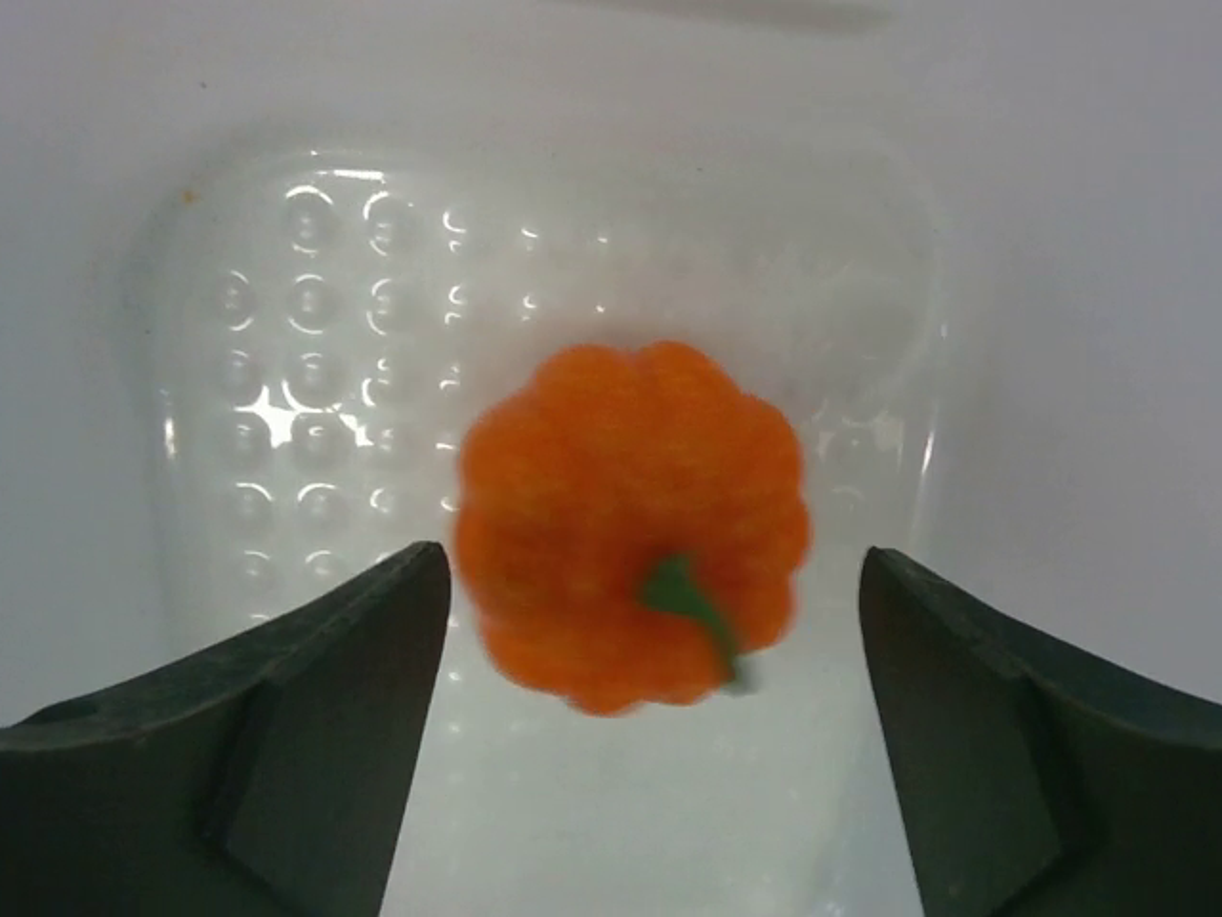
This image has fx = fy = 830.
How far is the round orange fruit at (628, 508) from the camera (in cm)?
18.1
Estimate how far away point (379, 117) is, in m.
0.184
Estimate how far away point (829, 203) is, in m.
0.211
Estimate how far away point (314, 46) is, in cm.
17.6
